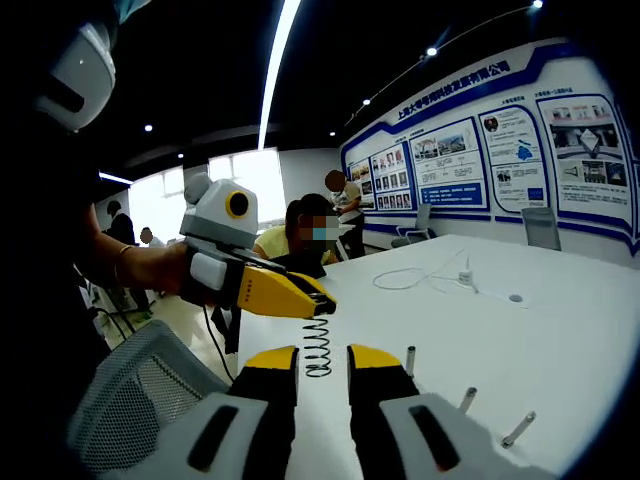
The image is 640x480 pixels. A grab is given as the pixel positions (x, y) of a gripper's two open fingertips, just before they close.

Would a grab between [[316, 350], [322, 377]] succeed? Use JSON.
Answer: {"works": false, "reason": "finger_hits_object"}

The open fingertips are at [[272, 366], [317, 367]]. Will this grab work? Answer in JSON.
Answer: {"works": false, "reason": "finger_hits_object"}

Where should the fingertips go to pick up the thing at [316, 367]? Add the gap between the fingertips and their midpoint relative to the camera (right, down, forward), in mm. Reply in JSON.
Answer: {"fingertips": [[300, 367], [337, 364]], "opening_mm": 61, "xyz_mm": [-7, 191, 302]}

